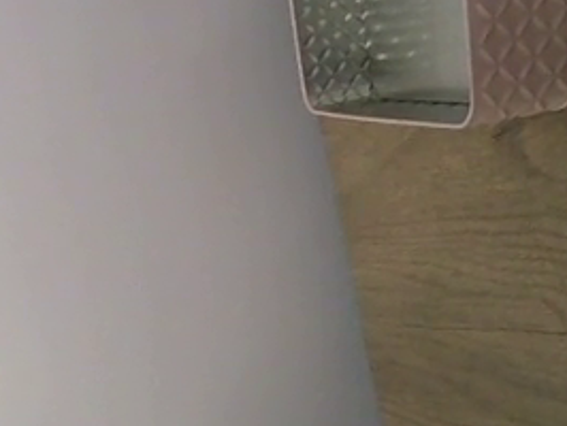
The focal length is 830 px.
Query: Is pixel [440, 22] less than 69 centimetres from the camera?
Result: Yep
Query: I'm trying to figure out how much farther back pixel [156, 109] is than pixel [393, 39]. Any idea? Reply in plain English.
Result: Pixel [156, 109] is farther by 14.8 centimetres.
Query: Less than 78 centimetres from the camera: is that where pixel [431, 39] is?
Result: Yep
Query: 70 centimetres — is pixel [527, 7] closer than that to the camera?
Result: Yep
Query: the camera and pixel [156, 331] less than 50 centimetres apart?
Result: Nope
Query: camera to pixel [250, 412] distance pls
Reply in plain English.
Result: About 65.0 centimetres from the camera.
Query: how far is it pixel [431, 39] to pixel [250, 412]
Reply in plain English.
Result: 33.1 centimetres
